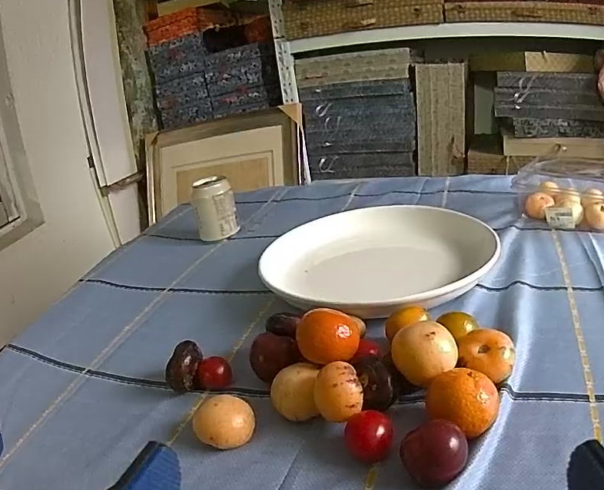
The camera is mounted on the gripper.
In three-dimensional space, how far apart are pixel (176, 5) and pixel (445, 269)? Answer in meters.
around 1.72 meters
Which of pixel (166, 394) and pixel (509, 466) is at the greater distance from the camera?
pixel (166, 394)
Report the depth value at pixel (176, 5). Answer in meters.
around 1.70 meters
